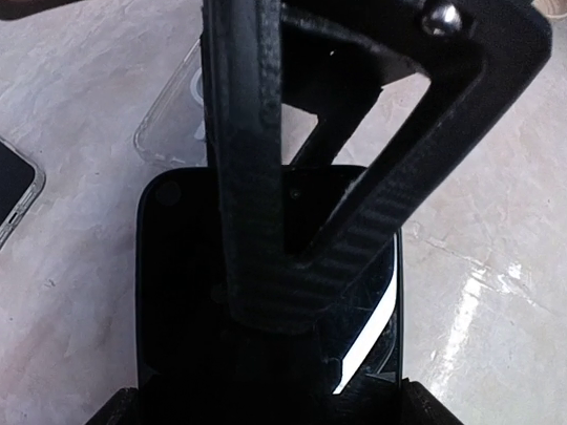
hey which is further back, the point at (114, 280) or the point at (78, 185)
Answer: point at (78, 185)
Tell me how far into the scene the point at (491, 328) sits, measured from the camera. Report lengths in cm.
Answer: 16.5
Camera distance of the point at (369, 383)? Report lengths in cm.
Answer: 8.8
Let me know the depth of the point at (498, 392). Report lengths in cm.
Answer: 15.0
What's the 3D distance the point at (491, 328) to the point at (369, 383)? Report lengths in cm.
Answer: 11.7
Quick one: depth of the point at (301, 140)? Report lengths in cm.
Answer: 21.7
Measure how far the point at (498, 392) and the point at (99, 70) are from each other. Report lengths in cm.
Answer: 34.5
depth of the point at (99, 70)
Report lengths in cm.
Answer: 25.8
